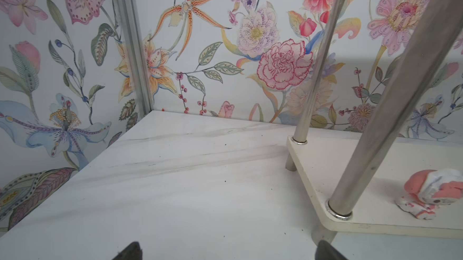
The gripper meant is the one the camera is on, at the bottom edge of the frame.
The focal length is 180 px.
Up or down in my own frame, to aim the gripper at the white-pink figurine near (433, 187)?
Down.
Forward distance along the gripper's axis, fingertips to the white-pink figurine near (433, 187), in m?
Roughly 0.089m.
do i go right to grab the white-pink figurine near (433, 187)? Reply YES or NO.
YES.
